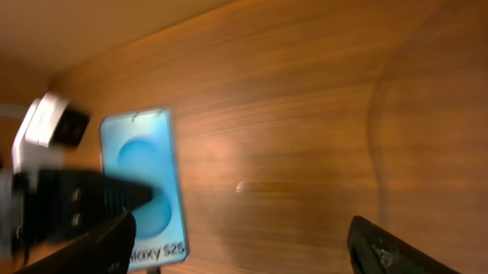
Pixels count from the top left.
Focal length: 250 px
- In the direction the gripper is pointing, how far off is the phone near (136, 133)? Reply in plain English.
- The forward distance from the fingertips along the tool axis to the phone near (136, 133) is 15.8 cm.
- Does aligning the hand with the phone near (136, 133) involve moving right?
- nope
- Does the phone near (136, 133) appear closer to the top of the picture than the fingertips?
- Yep.
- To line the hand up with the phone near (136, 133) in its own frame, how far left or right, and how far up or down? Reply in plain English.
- Aligning the claw with the phone near (136, 133) in the gripper's frame takes 10.9 cm to the left and 3.1 cm down.
